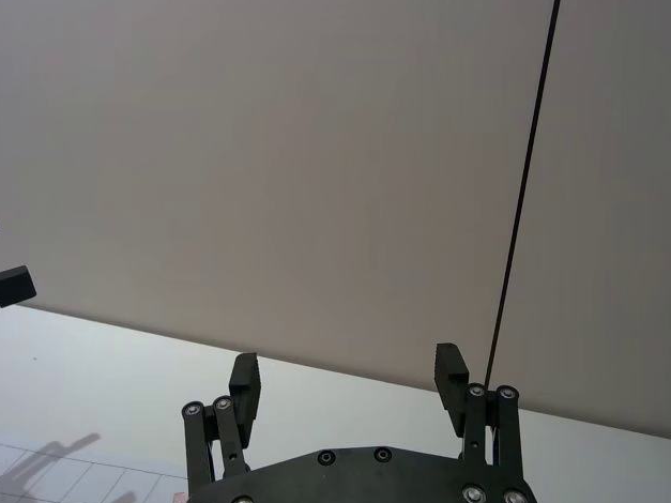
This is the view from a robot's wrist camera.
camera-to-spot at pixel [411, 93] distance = 16.1 inches.
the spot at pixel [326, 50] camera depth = 16.5 inches.
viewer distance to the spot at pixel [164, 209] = 20.5 inches.
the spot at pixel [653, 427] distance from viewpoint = 17.0 inches.
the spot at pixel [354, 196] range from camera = 17.8 inches.
